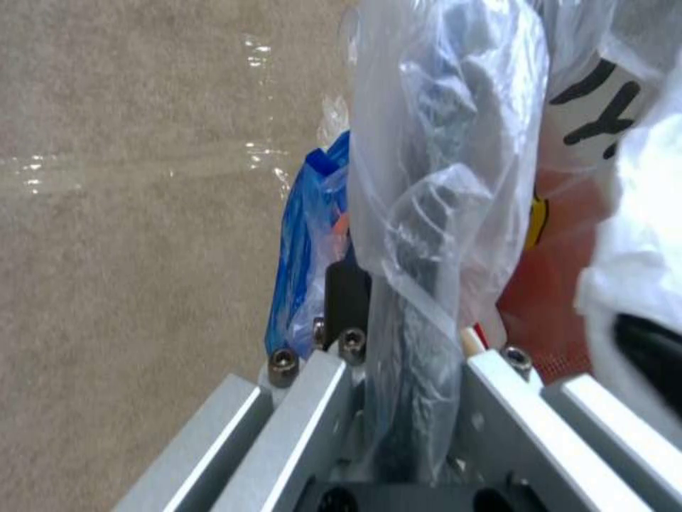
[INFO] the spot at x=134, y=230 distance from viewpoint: 436 mm
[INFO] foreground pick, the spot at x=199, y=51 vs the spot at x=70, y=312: the spot at x=70, y=312
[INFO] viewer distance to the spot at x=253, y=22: 632 mm
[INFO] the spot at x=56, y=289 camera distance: 389 mm
